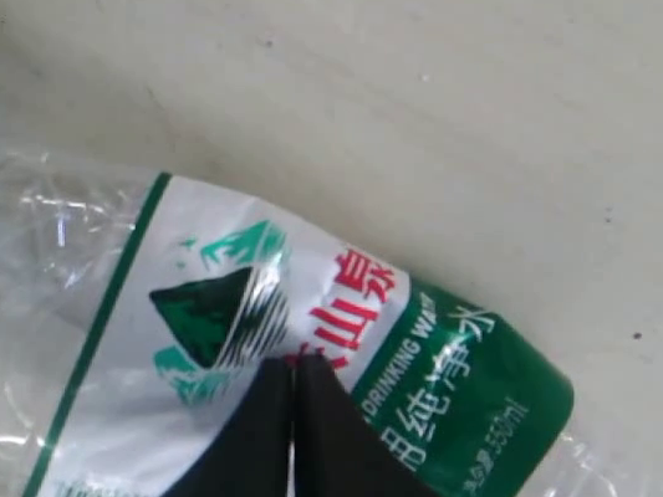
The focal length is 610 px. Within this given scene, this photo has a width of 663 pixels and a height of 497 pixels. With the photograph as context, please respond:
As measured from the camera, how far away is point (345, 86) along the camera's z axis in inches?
4.83

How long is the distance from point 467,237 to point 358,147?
3.0cm

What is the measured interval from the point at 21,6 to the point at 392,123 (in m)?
0.080

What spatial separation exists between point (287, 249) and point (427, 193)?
0.108 ft

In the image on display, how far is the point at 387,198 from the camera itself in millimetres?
130

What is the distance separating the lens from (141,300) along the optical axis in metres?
0.118

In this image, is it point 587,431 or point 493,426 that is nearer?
point 493,426

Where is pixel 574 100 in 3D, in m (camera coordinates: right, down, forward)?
(0.046, -0.028, 0.119)

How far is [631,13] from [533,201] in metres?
0.038

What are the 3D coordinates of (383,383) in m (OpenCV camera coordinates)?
(0.010, 0.026, 0.119)

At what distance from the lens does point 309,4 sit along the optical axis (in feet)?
0.387

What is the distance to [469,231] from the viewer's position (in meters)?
0.131

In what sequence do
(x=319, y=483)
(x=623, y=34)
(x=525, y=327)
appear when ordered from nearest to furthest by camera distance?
(x=319, y=483), (x=623, y=34), (x=525, y=327)

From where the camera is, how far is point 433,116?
0.123 m

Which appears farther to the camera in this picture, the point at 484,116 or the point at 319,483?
the point at 484,116

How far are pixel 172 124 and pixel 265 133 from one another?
0.020 metres

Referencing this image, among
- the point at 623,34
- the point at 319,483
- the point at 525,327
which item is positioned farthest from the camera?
the point at 525,327

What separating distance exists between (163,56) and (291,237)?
4.7cm

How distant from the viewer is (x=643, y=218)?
0.412 ft

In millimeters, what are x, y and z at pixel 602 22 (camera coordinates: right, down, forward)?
(49, -41, 114)

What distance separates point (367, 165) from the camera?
128mm

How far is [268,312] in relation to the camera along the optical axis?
0.381 ft
